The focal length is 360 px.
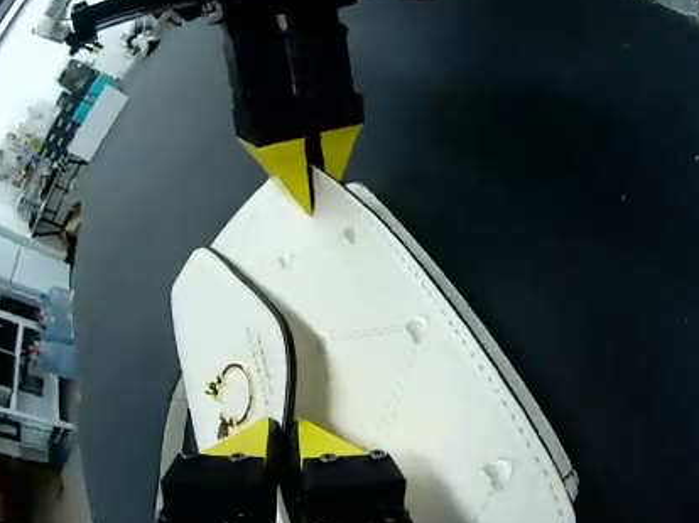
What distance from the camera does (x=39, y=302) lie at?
3076mm

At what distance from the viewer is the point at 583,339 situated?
0.12 m

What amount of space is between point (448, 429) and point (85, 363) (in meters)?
0.52

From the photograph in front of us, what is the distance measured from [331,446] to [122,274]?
437 mm

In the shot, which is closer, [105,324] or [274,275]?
[274,275]

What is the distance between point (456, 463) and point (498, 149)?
0.15 metres

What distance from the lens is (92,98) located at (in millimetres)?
1650

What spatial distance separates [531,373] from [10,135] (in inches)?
244.34

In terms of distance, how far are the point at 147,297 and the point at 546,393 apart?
365 mm

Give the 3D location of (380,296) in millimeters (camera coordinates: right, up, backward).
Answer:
(11, -12, -127)

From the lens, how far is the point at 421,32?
0.25m

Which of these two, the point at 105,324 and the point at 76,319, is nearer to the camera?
the point at 105,324

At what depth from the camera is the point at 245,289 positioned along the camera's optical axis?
0.515 ft

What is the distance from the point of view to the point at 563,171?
0.15 meters

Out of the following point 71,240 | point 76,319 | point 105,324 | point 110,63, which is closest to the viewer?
point 105,324

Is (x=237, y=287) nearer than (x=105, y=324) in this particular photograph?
Yes

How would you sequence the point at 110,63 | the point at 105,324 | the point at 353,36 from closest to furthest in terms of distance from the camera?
the point at 353,36, the point at 105,324, the point at 110,63

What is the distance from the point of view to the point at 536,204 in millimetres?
155

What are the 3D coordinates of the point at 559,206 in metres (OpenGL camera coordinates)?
(0.101, 0.028, -0.148)

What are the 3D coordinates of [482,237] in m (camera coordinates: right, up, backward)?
(0.065, 0.013, -0.166)

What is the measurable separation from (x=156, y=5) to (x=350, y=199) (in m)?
0.11

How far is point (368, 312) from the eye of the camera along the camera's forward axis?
12.8 cm

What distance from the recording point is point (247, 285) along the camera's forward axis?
0.523 feet
